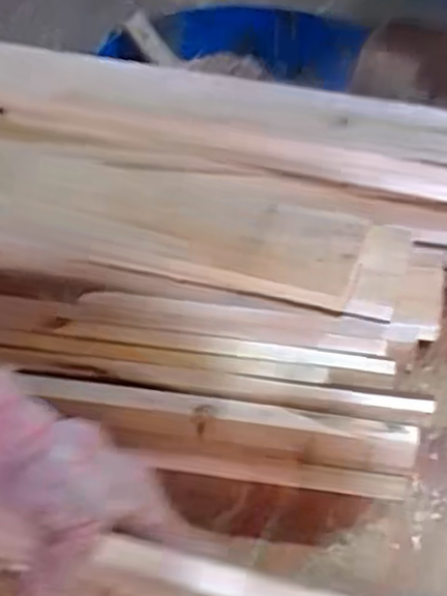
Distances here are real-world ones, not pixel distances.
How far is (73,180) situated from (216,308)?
149 millimetres

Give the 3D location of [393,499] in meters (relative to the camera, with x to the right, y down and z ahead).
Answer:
(0.119, 0.141, 0.535)

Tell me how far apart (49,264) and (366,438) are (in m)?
0.282

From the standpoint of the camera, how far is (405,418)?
1.601 feet

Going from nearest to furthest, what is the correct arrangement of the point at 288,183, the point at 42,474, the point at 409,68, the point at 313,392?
the point at 42,474
the point at 313,392
the point at 288,183
the point at 409,68

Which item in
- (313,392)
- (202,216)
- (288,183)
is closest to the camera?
(313,392)

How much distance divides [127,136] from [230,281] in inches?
8.16

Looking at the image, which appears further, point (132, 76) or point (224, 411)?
point (132, 76)

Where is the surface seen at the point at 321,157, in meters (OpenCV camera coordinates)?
(0.079, -0.114, 0.619)

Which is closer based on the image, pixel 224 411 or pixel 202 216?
pixel 224 411

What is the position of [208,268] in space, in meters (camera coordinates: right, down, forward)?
(-0.010, -0.021, 0.542)

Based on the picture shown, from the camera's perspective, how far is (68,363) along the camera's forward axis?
1.743 feet

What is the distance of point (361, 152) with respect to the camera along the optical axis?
0.614 metres

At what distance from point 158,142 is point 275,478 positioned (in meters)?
0.303

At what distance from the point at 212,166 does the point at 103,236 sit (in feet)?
0.489

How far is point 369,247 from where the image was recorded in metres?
0.550

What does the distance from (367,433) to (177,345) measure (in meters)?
0.145

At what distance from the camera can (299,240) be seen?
54.6 cm

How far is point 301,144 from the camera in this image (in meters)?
0.618

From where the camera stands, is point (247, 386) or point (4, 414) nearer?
point (4, 414)

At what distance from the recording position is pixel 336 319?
1.804ft

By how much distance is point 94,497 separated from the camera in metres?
0.395

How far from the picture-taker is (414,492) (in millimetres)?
538
